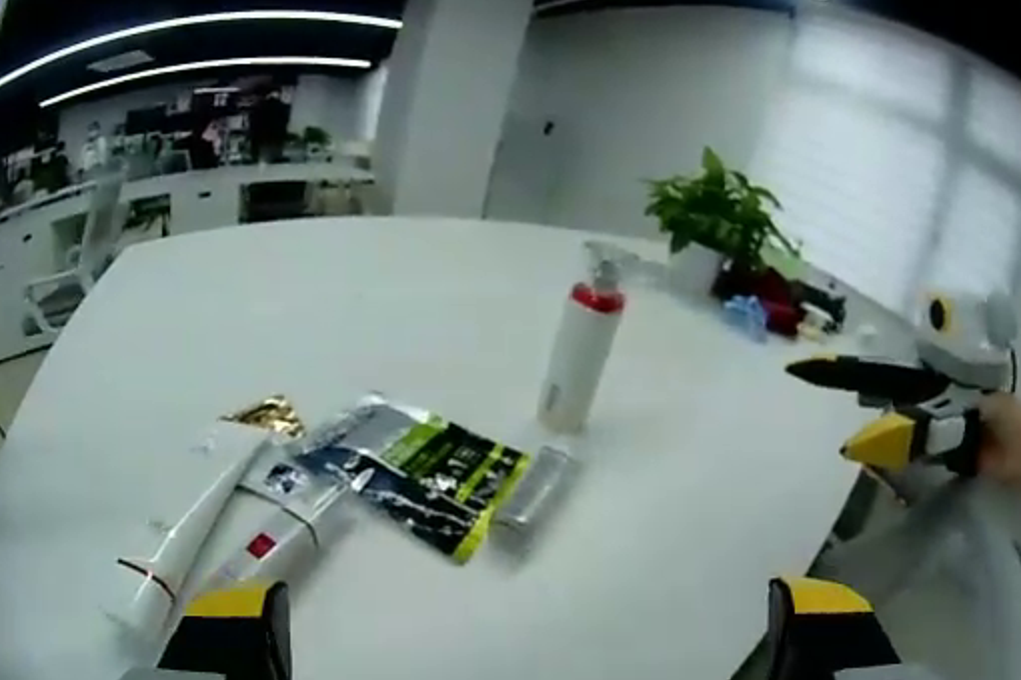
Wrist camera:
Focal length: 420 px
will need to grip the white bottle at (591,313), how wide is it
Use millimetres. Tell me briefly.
Approximately 45 millimetres.
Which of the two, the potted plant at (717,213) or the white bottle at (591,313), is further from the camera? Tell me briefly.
The potted plant sits farther back.
